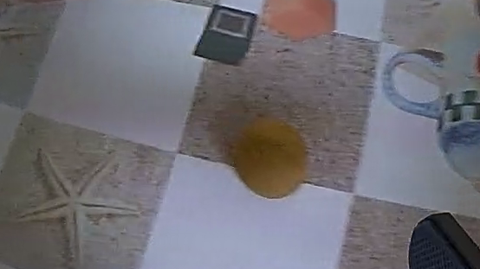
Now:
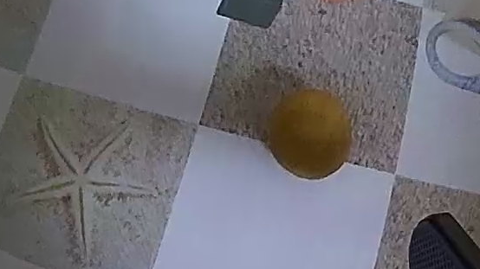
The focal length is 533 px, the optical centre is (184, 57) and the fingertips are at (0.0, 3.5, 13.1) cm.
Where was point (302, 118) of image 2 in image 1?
[264, 145]
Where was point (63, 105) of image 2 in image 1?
[59, 137]
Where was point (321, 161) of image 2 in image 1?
[280, 183]
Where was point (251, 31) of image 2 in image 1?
[223, 69]
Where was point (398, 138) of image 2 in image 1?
[357, 161]
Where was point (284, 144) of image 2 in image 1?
[249, 169]
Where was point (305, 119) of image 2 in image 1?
[266, 147]
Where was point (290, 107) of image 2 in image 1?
[254, 136]
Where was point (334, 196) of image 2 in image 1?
[295, 214]
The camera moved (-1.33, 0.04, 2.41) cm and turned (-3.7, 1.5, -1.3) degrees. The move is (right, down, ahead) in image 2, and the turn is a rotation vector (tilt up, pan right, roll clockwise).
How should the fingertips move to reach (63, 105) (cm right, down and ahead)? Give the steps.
Same point in image 1: (59, 137)
Lens distortion: too large to triangulate
Depth by eye ~ 18.0 cm
Right of the camera = (x - centre x) * depth / focal length = (63 - 184) * 18.0 / 533 = -4.1 cm
Down from the camera = (y - centre y) * depth / focal length = (105 - 57) * 18.0 / 533 = 1.6 cm
From the fingertips = (right, down, depth) - fingertips = (-4.1, 1.6, 18.0) - (0.0, 3.5, 13.1) = (-4.1, -1.9, 4.9) cm
Between the fingers? no
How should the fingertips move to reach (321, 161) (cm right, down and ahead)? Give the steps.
Same point in image 1: (280, 183)
Lens distortion: small
With the camera's turn undone = (280, 183) rotated by (3.7, -1.5, 1.3) degrees = (262, 149)
Disparity in x = 262 - 321 = -59 px
Pixels from centre = 262 - 184 = 78 px
Depth = (focal length * move right - pixels from centre * move ahead) / disparity = (533 * (-1.33) - 78 * 2.41) / (-59) = (-708.89 - 187.98) / (-59) = -896.87 / (-59) = 15.2 cm
Right of the camera ~ 4.0 cm
Down from the camera ~ 3.1 cm
From the fingertips = (right, down, depth) - fingertips = (4.0, 3.1, 15.2) - (0.0, 3.5, 13.1) = (4.0, -0.4, 2.1) cm
Between the fingers? no
